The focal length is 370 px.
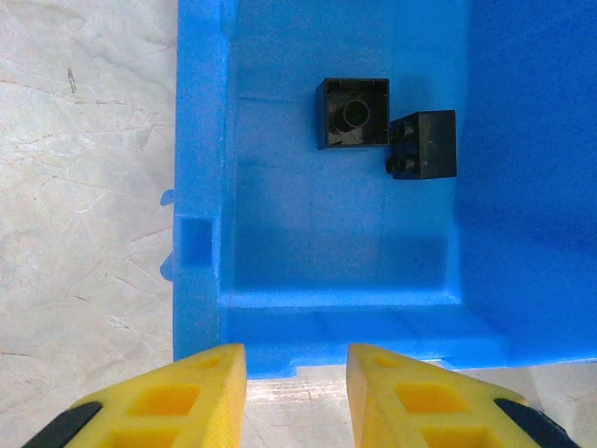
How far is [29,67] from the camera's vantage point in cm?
17.0

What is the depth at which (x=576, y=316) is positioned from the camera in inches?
5.32

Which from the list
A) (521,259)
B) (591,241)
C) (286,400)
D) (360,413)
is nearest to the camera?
(360,413)

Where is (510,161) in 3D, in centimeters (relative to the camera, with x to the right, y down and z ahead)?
(10.2, -3.0, 17.0)

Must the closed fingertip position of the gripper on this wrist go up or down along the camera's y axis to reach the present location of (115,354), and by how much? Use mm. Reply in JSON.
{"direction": "down", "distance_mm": 33}

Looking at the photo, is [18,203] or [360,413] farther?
[18,203]

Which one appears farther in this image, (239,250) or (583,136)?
(239,250)

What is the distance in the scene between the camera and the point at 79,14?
171 mm

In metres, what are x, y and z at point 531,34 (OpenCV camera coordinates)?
(0.105, -0.085, 0.160)

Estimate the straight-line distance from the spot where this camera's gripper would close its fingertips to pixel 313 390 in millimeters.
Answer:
138

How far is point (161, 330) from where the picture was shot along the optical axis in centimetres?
19.6

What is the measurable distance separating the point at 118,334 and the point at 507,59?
9.43 inches

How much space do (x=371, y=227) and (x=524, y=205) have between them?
0.073m

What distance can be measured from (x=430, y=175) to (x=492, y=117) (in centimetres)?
4.8

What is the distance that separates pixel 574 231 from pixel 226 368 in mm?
138

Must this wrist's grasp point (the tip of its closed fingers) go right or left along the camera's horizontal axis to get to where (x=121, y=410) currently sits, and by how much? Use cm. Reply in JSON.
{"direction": "left", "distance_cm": 3.0}

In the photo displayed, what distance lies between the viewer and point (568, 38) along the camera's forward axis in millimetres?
141

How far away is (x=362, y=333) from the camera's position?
16.7cm

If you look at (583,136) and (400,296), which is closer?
(583,136)

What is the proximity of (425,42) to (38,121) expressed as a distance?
7.96 inches

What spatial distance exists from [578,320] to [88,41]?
0.241 m

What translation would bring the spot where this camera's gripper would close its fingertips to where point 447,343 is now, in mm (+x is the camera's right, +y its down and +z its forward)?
(68, 18, 70)

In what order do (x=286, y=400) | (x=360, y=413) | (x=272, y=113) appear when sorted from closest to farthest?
(x=360, y=413) < (x=272, y=113) < (x=286, y=400)

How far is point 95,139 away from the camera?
17.9 cm

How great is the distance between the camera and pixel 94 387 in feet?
0.636

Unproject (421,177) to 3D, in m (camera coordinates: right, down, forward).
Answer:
(0.060, -0.022, 0.173)

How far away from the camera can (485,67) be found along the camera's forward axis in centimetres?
18.9
